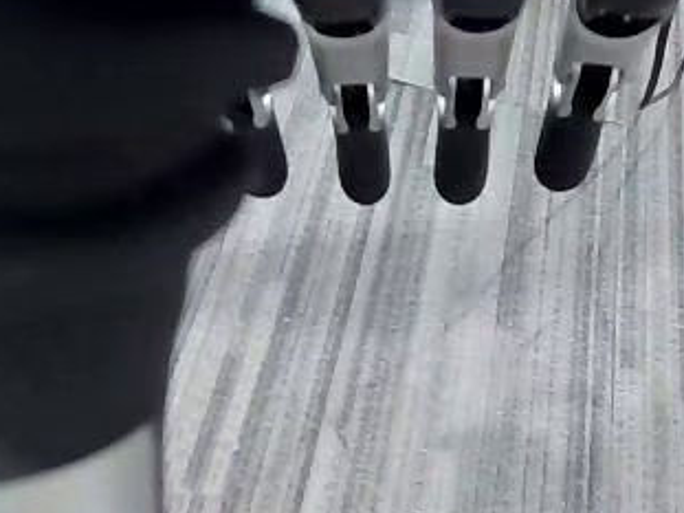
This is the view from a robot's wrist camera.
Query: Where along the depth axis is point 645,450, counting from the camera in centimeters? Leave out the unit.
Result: 53.7
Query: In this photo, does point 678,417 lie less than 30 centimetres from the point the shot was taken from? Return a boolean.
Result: false
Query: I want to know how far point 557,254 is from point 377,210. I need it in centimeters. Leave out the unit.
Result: 18.7
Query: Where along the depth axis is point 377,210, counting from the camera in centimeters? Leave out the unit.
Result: 70.6
